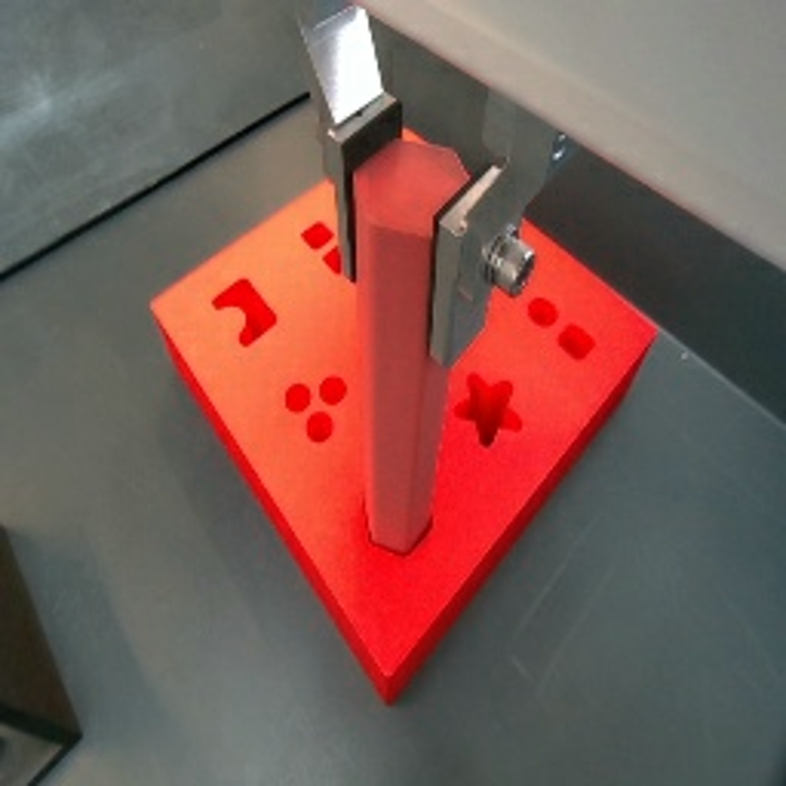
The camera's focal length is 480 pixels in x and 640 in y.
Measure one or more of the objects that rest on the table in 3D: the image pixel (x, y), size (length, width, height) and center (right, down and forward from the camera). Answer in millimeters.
red shape sorting board: [400, 191]; [32, 28, 188]; [3, 18, 197] mm

